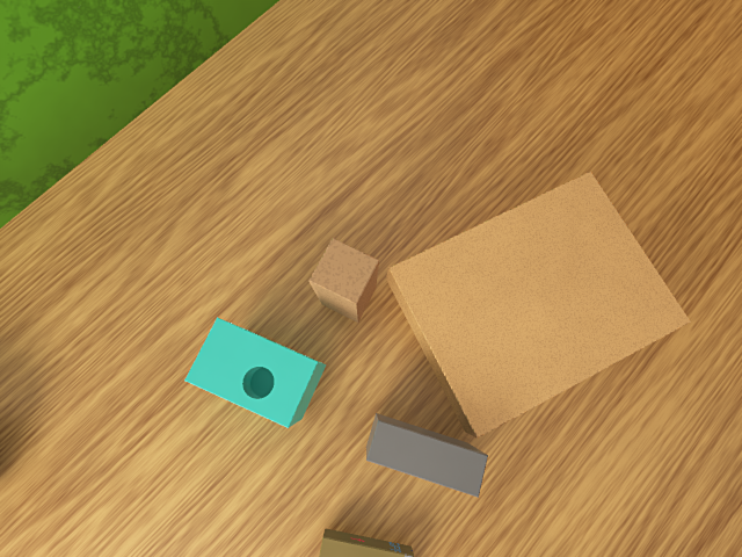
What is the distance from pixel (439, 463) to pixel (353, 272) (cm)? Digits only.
14.5

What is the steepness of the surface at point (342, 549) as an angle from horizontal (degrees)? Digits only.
0

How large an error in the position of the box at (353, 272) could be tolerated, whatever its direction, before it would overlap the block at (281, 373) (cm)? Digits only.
4.5

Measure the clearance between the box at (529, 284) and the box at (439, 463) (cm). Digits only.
0.8

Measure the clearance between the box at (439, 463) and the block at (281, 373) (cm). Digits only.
5.5

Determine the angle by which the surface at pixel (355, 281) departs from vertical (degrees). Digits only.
90

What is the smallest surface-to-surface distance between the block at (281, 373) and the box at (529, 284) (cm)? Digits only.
8.1

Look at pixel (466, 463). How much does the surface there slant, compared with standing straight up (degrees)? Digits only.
90

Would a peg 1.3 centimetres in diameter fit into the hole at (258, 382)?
Yes

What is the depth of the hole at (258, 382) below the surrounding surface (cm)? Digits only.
2.2

